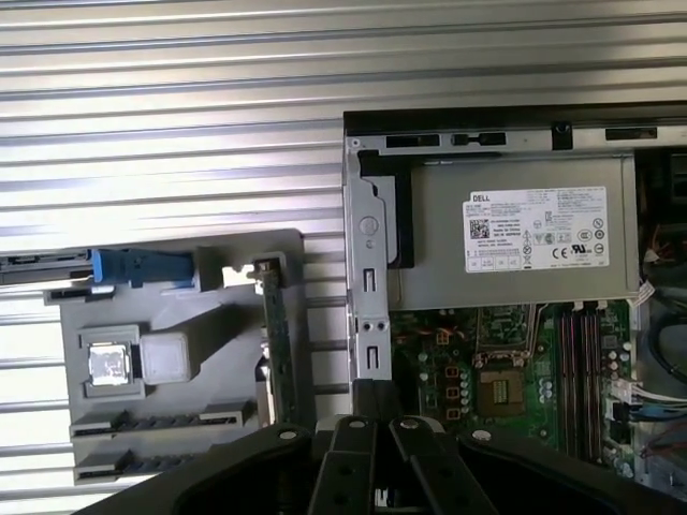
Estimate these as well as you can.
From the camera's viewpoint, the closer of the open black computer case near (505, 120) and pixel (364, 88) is the open black computer case near (505, 120).
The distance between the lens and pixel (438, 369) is 366 millimeters.
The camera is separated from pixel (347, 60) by 374 millimeters.
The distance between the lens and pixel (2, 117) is 375 millimeters.
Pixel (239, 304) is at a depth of 371 millimeters.
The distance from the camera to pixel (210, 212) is 376 millimeters.
